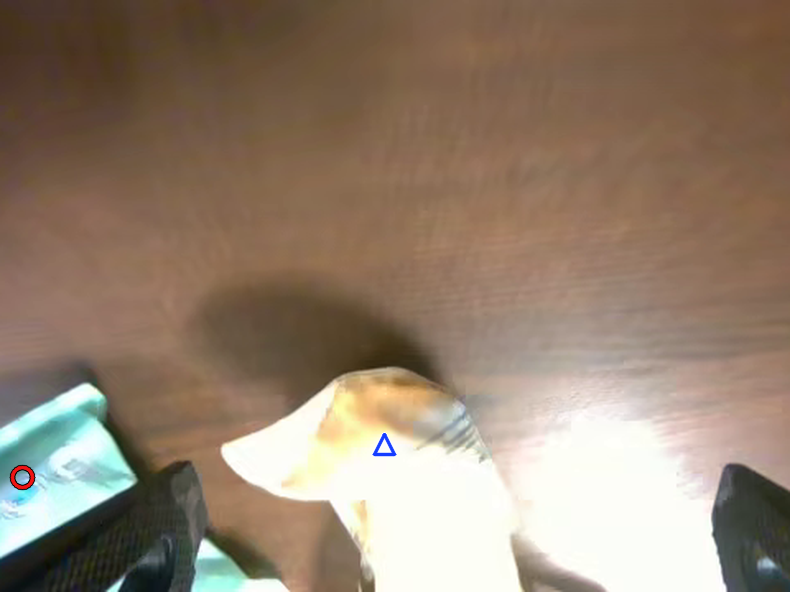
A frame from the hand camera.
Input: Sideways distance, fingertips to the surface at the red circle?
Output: 14.5 cm left, more or less.
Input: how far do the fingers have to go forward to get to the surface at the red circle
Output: Estimated 6.1 cm.
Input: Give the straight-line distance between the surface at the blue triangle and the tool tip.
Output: Approximately 8.0 cm.
